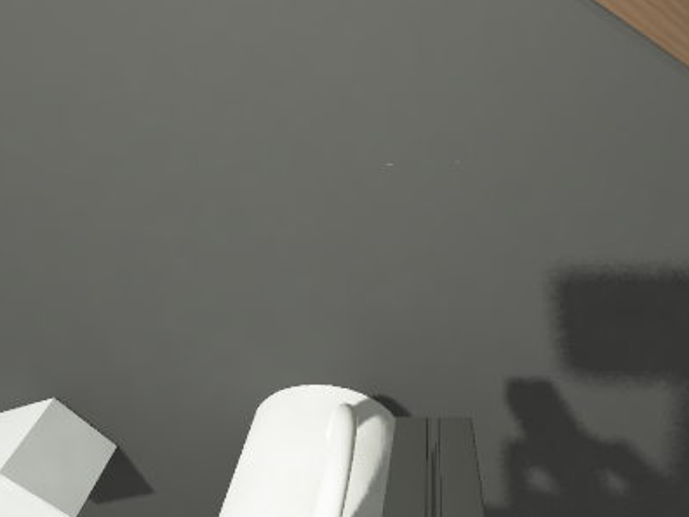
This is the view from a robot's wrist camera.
> How much approach distance remains between the fingertips and the mug? Round it.
0.03 meters in the pointing direction.
> Would the cube near (37, 465) remain out ahead of the end effector after it moves 0.04 meters forward? Write 1 for yes and 0 for no.
1
> How far ahead of the fingertips is the surface at (599, 167), measured along the gripper's pointing direction? Round it.
Approx. 0.09 meters.
> Looking at the gripper, is the cube near (37, 465) off to its left or its right?
The answer is left.
> Can you tell how far the surface at (555, 402) is from the camera? Round it.
Maybe 0.26 meters.
